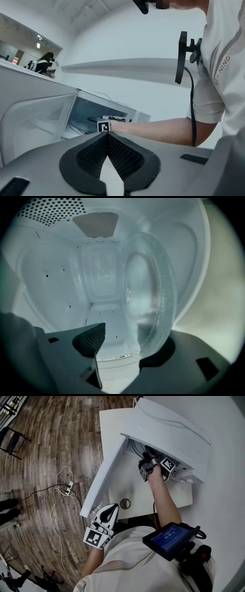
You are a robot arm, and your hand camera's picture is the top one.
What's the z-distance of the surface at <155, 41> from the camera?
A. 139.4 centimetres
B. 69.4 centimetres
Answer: B.
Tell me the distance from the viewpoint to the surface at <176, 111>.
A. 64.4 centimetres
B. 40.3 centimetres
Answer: A.
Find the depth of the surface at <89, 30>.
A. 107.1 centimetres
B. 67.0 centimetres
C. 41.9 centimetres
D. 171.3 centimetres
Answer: D.
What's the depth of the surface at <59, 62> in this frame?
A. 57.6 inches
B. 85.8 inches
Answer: B.
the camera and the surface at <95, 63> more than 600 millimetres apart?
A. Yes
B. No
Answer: A.
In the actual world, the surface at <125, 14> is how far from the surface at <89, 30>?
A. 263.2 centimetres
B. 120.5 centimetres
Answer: B.
